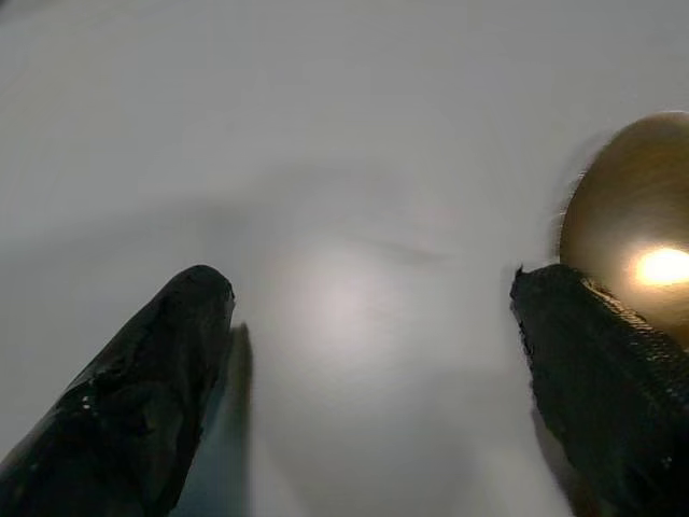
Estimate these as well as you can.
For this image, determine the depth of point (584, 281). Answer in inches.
3.6 inches

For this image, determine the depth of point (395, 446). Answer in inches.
3.8 inches

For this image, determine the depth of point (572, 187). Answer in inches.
4.7 inches

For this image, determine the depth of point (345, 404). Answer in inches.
4.0 inches

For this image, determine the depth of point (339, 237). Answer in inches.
4.8 inches

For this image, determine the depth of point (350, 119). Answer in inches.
5.5 inches

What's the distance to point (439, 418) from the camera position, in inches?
3.9 inches

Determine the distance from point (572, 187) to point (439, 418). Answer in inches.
2.8 inches

